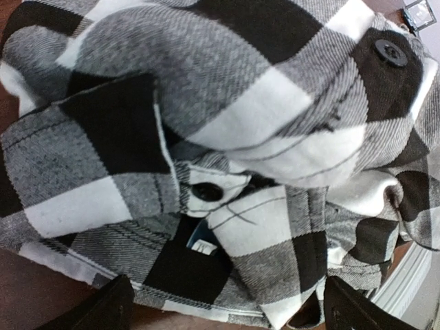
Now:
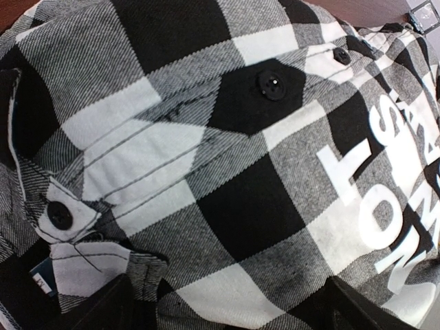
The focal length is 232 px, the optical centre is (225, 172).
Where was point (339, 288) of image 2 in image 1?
on the gripper
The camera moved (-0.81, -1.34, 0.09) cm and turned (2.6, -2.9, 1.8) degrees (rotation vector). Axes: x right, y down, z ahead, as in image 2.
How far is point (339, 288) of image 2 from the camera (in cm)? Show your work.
Match in image 1: it moves with the camera, so can't triangulate
Estimated depth ≈ 7.8 cm
